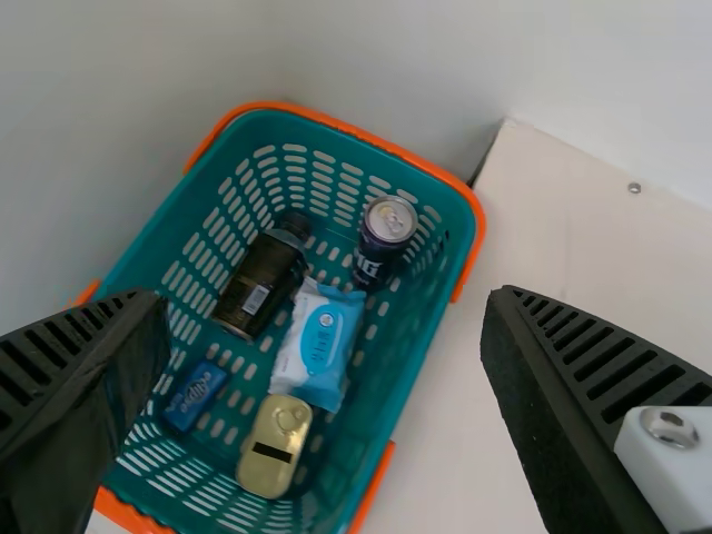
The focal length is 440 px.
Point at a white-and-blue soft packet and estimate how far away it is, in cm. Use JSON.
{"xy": [317, 344], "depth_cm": 48.9}
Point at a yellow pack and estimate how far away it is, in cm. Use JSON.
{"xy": [275, 447], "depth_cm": 45.1}
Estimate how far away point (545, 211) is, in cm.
48.0
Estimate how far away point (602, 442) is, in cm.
6.9
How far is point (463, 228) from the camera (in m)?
0.41
